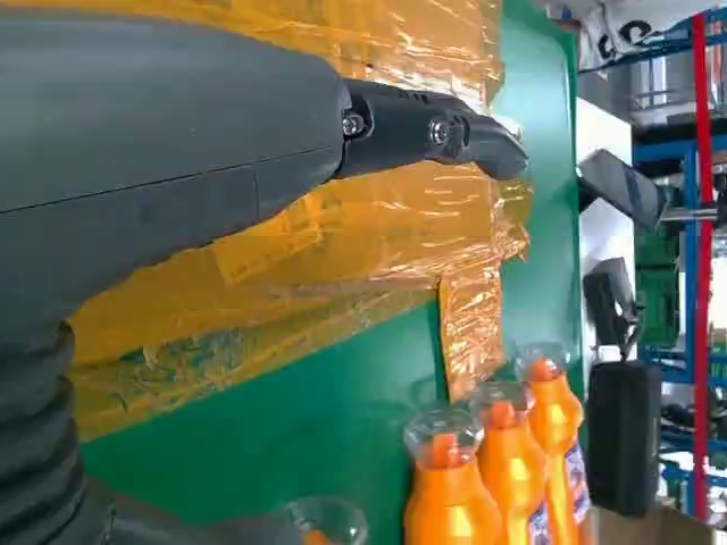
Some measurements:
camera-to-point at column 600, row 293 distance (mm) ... 800
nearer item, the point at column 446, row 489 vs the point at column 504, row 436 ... point at column 446, row 489
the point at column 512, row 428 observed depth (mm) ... 435
